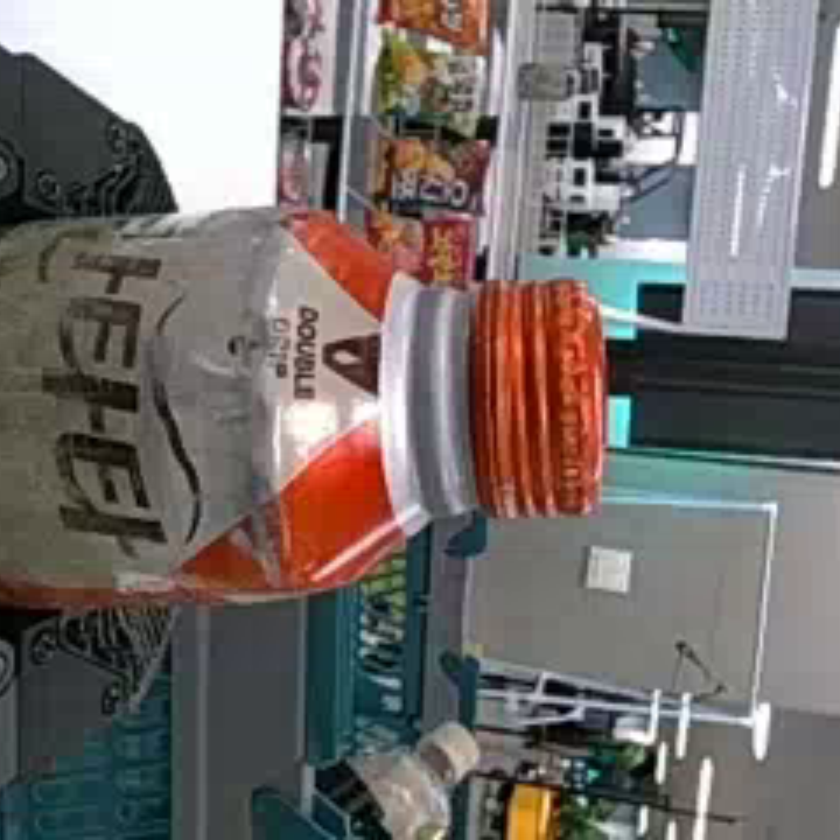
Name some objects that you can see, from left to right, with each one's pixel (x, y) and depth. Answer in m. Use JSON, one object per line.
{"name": "snack bag", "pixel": [411, 82], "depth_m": 1.463}
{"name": "snack bag", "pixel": [411, 176], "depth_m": 1.484}
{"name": "snack bag", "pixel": [432, 250], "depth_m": 1.504}

